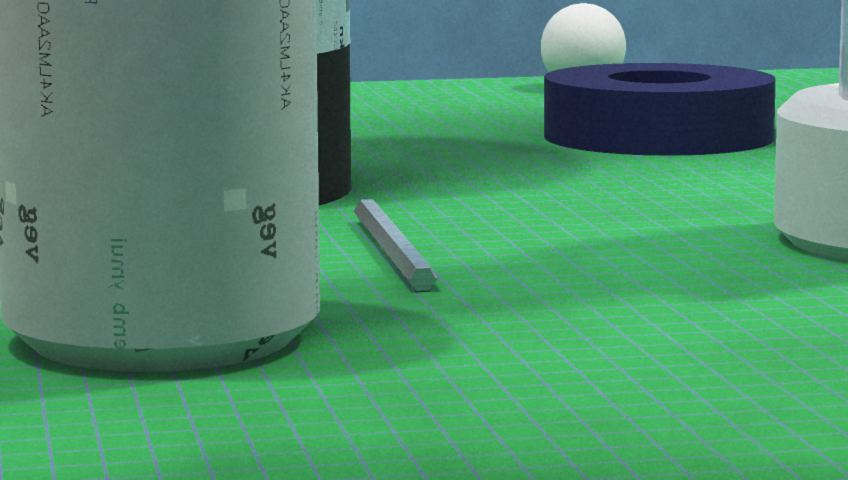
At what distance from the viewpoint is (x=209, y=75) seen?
16.41 inches

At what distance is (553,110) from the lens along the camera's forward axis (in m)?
0.699

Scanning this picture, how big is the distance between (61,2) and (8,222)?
4.6 centimetres

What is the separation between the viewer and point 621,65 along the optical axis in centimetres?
73.7

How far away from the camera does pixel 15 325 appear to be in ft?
1.434

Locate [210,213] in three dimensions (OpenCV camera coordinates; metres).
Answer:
(-0.039, -0.005, 0.422)

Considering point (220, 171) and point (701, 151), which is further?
point (701, 151)

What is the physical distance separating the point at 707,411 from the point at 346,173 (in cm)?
22.8

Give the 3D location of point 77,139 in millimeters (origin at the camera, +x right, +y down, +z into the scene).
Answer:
(-63, -18, 418)

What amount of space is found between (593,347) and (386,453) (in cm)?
8.2

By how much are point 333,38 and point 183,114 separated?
0.608 ft

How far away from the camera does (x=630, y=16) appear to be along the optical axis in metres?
1.197

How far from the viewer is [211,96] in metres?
0.418

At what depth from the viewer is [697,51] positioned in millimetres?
1208

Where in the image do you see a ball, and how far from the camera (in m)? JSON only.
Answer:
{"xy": [582, 38], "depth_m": 0.807}

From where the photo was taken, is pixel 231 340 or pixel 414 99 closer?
pixel 231 340

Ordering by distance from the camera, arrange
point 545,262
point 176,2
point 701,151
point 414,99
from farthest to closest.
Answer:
1. point 414,99
2. point 701,151
3. point 545,262
4. point 176,2

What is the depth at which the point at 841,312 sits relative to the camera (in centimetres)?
47.7
